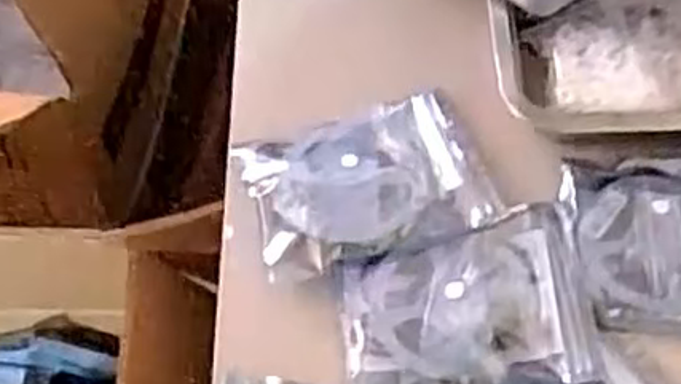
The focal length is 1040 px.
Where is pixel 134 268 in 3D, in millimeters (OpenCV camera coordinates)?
(-139, 53, 725)

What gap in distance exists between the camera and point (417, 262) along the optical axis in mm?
635

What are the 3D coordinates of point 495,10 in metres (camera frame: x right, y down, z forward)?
(0.109, -0.128, 0.722)

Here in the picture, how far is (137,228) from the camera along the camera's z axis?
0.708 metres

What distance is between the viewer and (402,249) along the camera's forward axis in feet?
2.098

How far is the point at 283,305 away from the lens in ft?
2.060

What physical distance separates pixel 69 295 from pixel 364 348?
0.291m

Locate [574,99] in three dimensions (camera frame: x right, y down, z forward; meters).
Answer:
(0.158, -0.062, 0.684)

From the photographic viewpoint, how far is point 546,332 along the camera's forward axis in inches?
24.31

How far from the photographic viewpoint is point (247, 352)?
612 mm

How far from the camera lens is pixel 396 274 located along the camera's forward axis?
63.4cm

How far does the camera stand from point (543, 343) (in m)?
0.613

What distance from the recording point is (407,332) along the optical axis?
1.999 feet

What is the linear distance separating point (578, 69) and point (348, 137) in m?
0.163

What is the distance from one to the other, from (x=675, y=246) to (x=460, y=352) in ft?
0.497
